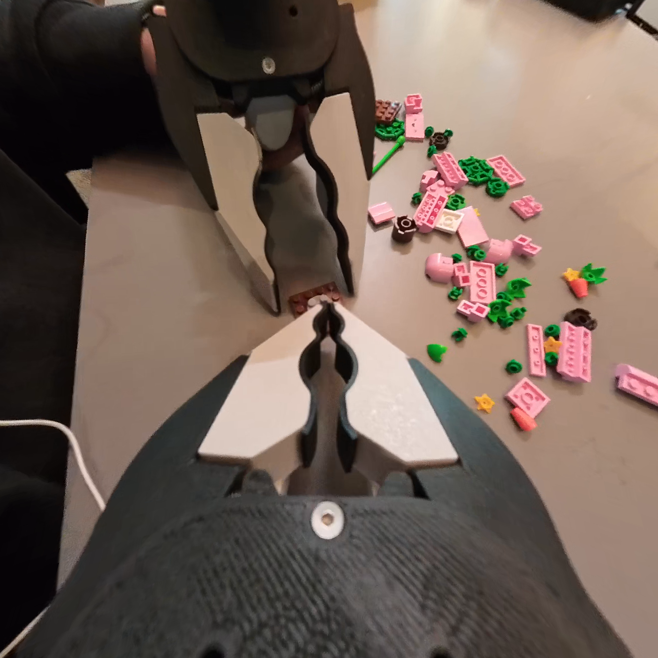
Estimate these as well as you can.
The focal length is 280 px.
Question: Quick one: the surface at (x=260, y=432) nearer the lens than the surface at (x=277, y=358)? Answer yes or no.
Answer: Yes.

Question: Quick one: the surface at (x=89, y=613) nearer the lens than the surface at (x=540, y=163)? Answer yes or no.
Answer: Yes.

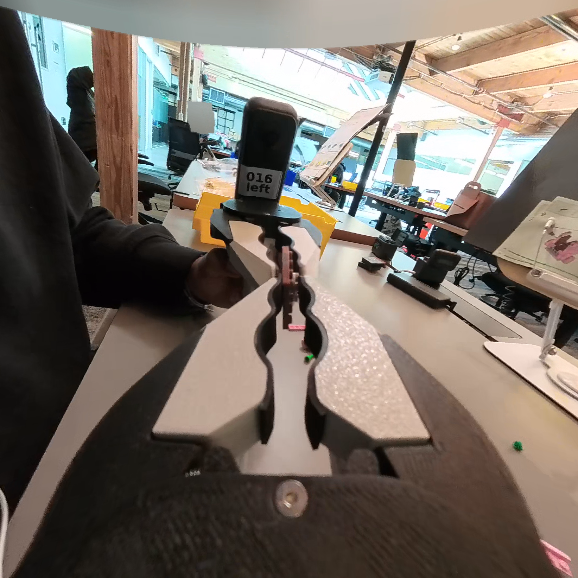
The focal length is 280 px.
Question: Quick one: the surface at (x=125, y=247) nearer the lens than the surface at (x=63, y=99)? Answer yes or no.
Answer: Yes.

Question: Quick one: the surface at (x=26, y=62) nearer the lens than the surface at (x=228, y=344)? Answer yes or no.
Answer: No.

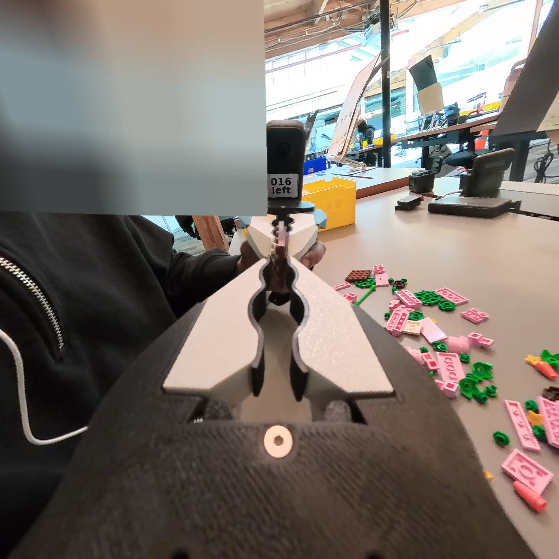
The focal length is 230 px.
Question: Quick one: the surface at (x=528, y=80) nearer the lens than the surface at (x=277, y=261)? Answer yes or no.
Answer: No.

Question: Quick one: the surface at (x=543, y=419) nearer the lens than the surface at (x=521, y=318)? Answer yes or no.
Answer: Yes.

